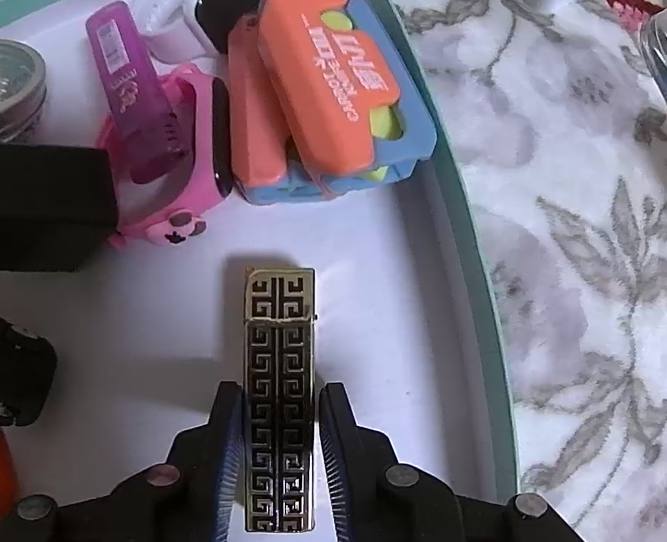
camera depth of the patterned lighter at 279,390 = 0.117 m
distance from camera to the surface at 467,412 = 0.134 m
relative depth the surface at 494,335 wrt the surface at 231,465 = 0.022 m
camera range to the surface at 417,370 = 0.137 m
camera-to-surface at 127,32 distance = 0.123 m
